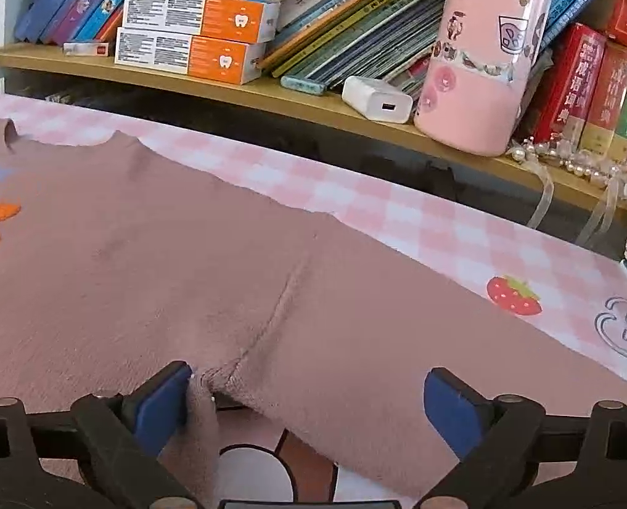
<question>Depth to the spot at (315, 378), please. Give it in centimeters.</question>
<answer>Close to 15.7cm.</answer>
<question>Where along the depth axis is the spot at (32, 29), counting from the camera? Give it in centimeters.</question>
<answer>Maybe 46.6cm.</answer>
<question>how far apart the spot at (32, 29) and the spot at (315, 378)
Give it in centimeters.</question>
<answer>Around 58.6cm.</answer>
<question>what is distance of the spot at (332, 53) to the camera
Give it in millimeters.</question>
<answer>Approximately 413mm.</answer>
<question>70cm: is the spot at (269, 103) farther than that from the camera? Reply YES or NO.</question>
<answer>NO</answer>
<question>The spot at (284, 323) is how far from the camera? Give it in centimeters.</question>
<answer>It's 17.6cm away.</answer>
